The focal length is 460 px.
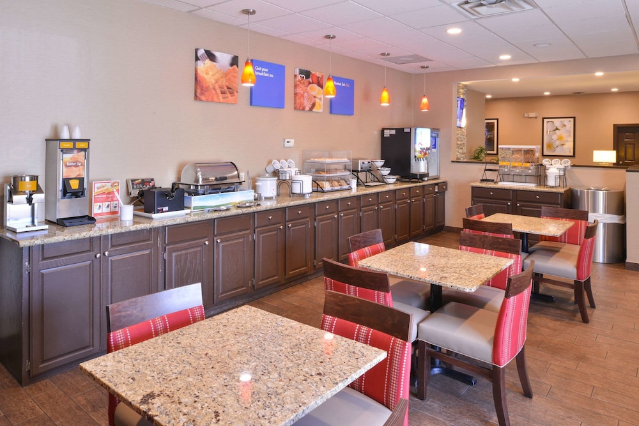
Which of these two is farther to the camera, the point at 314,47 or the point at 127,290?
the point at 314,47

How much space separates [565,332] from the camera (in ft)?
12.5

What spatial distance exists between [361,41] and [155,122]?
2.68 meters

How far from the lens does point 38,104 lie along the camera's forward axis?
338cm

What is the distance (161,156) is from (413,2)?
2.64 metres

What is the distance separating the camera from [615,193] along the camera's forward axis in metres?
5.94

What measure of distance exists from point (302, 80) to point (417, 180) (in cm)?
269

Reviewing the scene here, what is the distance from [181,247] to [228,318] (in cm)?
185

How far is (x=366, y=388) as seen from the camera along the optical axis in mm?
1862

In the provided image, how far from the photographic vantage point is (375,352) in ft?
5.49

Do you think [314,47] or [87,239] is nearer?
[87,239]

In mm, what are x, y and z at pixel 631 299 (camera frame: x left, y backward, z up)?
(-3118, -4590, -862)

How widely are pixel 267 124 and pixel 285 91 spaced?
51cm

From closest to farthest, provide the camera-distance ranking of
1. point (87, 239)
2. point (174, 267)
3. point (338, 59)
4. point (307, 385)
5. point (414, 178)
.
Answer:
point (307, 385)
point (87, 239)
point (174, 267)
point (338, 59)
point (414, 178)

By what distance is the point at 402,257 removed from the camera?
3.17 m

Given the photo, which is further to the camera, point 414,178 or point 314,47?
point 414,178

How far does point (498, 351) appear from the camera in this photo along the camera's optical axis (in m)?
2.43

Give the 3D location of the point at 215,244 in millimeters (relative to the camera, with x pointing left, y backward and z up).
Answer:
(907, -3988, -272)

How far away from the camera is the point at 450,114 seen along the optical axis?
305 inches

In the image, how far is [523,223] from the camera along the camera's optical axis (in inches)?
172

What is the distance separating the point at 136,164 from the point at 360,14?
249 cm

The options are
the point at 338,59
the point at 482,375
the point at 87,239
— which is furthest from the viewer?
the point at 338,59

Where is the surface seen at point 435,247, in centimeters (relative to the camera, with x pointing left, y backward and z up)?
(-89, -351, -26)
